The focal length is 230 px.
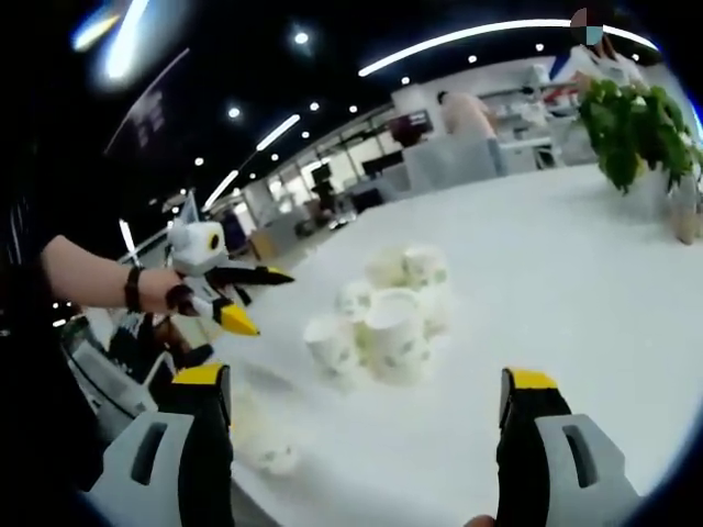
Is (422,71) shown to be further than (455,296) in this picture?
Yes

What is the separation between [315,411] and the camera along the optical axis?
0.232 metres

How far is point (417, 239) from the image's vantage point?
0.586 m

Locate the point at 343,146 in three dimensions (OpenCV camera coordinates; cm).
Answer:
(-48.2, -290.4, 506.3)

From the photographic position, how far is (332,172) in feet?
15.396

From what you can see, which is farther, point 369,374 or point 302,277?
point 302,277

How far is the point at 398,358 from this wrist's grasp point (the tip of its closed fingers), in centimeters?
8.8

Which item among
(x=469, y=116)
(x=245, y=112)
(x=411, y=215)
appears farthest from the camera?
(x=245, y=112)

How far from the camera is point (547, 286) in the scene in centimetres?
24.5

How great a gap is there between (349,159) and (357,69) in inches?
91.87

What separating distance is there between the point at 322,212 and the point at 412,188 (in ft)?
14.217

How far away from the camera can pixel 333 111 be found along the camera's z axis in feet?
14.159

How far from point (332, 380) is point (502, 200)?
681 millimetres

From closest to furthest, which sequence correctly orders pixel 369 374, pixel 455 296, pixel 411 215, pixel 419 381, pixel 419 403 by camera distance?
pixel 419 403, pixel 419 381, pixel 369 374, pixel 455 296, pixel 411 215

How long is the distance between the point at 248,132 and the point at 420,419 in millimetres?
4944

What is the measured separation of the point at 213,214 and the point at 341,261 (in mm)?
5824

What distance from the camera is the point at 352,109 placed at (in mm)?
4468

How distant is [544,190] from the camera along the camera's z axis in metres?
0.545

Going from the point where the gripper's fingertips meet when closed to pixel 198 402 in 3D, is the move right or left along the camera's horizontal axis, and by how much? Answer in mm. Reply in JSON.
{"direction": "left", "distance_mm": 71}

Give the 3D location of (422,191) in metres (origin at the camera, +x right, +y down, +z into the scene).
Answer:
(0.295, -0.380, 1.102)

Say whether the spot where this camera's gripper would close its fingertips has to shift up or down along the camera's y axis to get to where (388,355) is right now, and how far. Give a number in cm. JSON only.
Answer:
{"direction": "down", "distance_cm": 2.8}

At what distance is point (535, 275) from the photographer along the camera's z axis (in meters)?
0.276

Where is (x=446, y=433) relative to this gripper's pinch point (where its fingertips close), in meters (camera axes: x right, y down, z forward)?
(0.060, 0.088, 0.027)

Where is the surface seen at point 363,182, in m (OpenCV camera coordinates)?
(-0.006, -1.715, 4.516)

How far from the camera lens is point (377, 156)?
16.529 feet

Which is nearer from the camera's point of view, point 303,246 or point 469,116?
point 469,116

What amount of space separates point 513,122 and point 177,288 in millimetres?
5104
